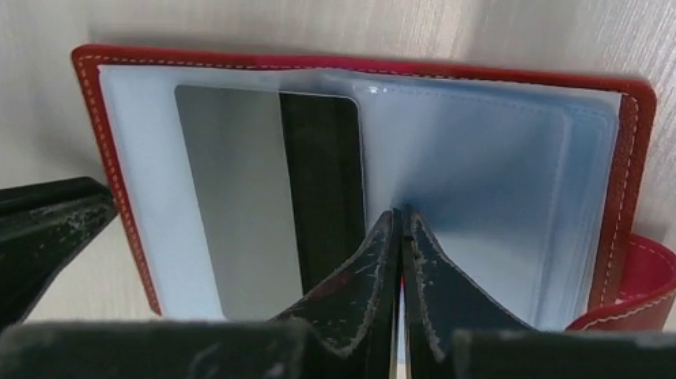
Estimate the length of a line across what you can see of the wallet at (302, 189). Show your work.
Physical span ≈ 15.8 cm
Edges: (108, 180), (636, 205)
Span in pixels = √((636 − 108)² + (205 − 180)²) = 529 px
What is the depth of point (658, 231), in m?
0.138
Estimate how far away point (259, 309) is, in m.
0.181
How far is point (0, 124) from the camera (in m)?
0.188
